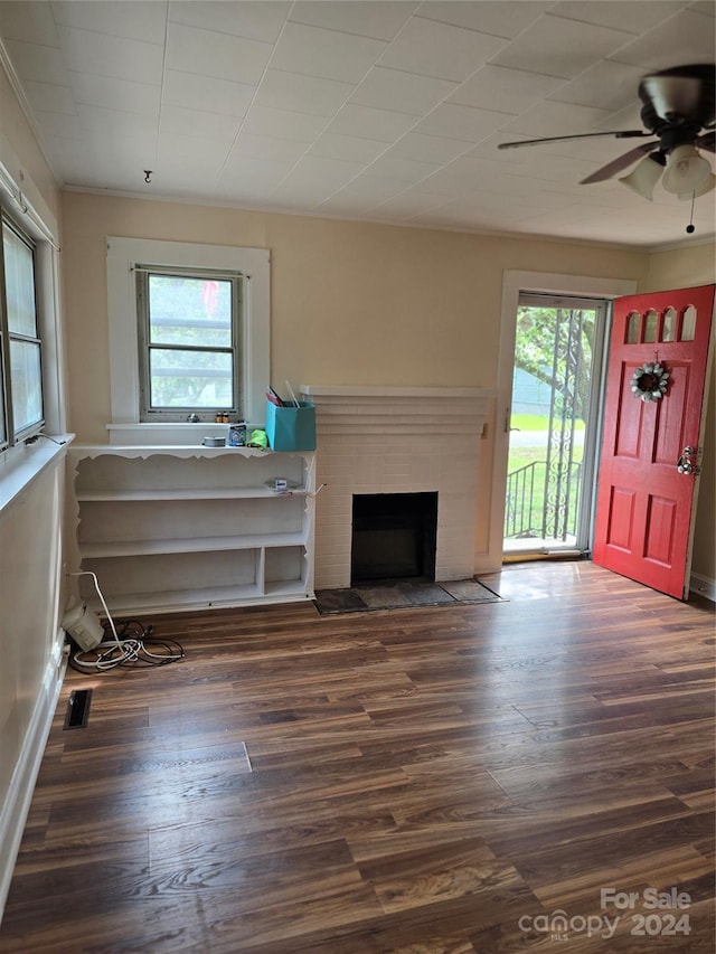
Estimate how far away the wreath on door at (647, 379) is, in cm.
446.9
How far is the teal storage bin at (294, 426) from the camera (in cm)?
380.5
